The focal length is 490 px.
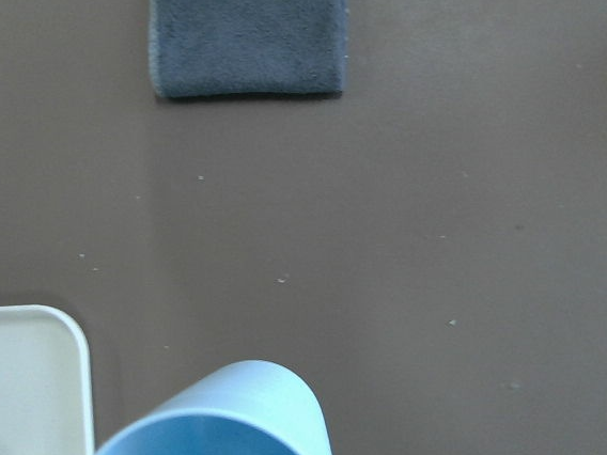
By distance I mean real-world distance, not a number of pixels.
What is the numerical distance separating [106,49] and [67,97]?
42 mm

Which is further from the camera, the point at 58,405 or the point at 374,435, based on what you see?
the point at 58,405

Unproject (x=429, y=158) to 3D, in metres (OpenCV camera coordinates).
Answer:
(0.077, -0.042, 0.305)

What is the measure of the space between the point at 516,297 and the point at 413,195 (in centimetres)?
8.5

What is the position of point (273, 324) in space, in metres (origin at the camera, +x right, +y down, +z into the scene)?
(-0.019, 0.061, 0.309)

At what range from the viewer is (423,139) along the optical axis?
306 mm

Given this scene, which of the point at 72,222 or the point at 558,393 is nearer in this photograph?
the point at 558,393

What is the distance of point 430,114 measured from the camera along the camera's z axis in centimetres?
30.6

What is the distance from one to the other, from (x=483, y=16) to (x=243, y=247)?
205 millimetres

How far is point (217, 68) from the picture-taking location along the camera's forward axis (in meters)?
0.309

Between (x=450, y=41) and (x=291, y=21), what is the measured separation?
99 mm

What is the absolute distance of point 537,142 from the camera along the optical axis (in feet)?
0.979

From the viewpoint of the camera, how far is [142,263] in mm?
321

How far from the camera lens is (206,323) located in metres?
0.314

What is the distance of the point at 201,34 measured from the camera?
31.4cm

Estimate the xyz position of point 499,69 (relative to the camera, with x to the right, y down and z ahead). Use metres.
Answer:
(0.119, -0.095, 0.303)

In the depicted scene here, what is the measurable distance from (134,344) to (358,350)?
5.70 inches

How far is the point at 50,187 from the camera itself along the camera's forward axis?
1.085ft

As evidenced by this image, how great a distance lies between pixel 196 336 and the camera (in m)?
0.314

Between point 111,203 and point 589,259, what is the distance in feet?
0.977

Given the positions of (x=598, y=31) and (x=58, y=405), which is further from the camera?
(x=58, y=405)
